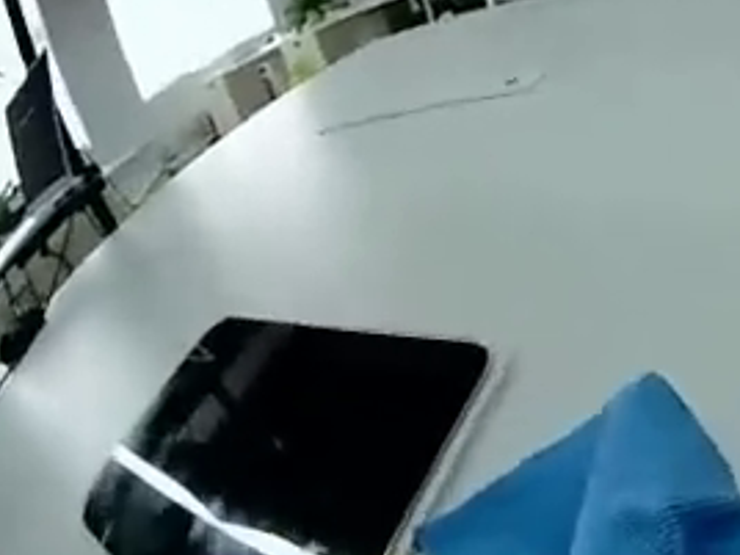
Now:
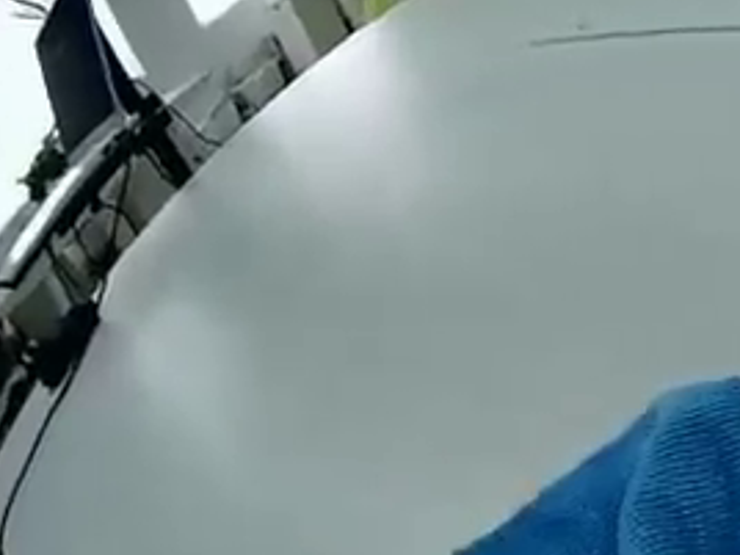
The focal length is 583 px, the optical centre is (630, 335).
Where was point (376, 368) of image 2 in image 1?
[169, 299]
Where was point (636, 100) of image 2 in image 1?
[338, 159]
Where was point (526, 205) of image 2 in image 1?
[258, 221]
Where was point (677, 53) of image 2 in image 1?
[381, 127]
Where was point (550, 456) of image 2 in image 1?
[209, 315]
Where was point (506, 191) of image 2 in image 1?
[254, 215]
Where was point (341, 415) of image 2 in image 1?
[149, 320]
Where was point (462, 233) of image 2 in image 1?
[227, 237]
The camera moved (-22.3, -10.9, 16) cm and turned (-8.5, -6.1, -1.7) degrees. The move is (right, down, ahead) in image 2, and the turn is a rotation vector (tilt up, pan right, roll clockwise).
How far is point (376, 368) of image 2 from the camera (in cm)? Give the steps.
Same point in image 1: (169, 299)
Lens distortion: too large to triangulate
Depth by eye ≈ 22.9 cm
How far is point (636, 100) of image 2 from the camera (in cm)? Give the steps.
Same point in image 1: (338, 159)
Lens distortion: too large to triangulate
Depth by eye ≈ 32.1 cm
